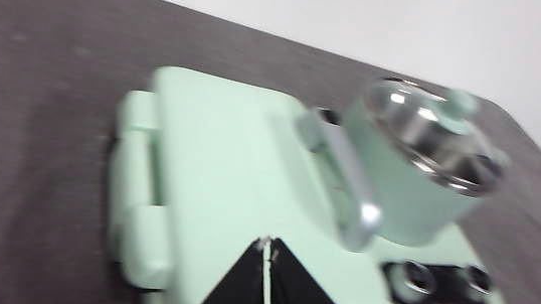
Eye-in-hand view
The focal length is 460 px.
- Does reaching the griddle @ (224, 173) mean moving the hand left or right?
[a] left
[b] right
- a
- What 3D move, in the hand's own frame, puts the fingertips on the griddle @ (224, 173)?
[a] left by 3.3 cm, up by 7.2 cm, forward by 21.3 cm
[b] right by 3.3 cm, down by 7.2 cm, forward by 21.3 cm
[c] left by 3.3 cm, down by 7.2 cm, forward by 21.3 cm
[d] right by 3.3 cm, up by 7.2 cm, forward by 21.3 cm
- c
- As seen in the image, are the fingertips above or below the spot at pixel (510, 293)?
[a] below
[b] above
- b
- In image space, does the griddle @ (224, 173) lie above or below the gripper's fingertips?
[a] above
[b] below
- a
